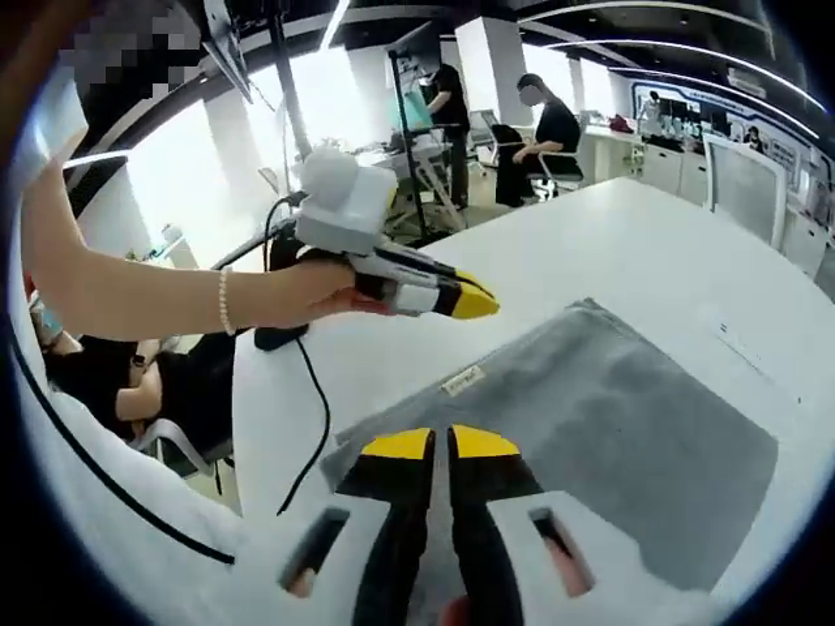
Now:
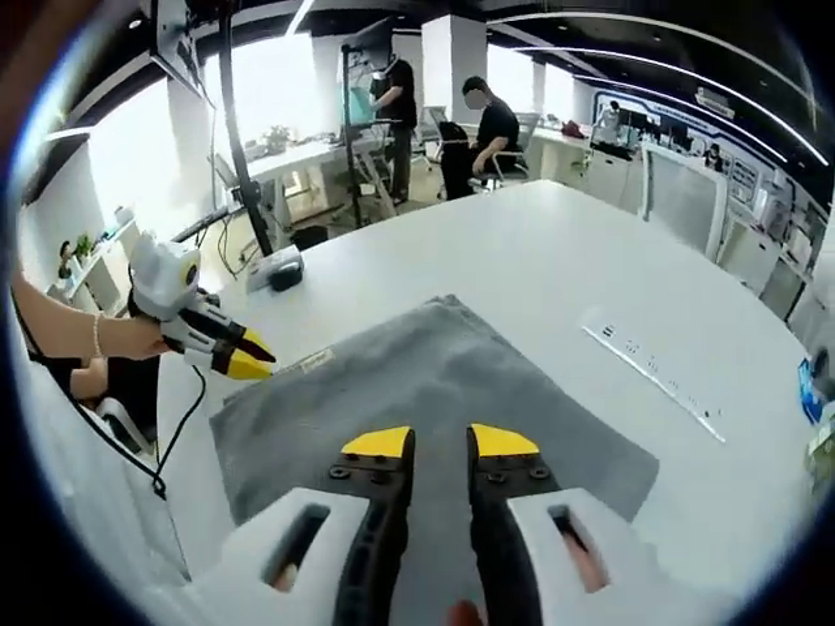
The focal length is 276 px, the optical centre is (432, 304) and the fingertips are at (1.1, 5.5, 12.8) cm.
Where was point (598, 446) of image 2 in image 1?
[735, 436]
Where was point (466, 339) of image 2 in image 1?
[622, 344]
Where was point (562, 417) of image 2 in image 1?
[706, 413]
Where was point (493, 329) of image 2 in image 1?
[636, 331]
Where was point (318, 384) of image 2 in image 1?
[470, 408]
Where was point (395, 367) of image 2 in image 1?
[556, 378]
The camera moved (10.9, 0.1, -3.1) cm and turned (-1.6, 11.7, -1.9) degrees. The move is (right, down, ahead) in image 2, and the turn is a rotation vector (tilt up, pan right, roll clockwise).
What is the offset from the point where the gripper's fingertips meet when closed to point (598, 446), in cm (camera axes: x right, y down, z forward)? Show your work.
In image 1: (735, 436)
Lens distortion: too large to triangulate
Depth by eye ≈ 20.8 cm
Right of the camera ≈ 16.2 cm
Down from the camera ≈ 13.9 cm
From the fingertips = (right, down, depth) - fingertips = (16.2, 13.9, 20.8) - (1.1, 5.5, 12.8) = (15.1, 8.4, 8.0) cm
Between the fingers? no
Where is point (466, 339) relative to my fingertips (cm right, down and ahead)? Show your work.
In image 1: (622, 344)
Lens distortion: too large to triangulate
Depth by eye ≈ 32.3 cm
Right of the camera = (x - centre x) · depth / focal length = (466 - 432) · 32.3 / 276 = 4.0 cm
Down from the camera = (y - centre y) · depth / focal length = (339 - 304) · 32.3 / 276 = 4.1 cm
From the fingertips = (right, down, depth) - fingertips = (4.0, 4.1, 32.3) - (1.1, 5.5, 12.8) = (2.9, -1.4, 19.5) cm
Between the fingers? no
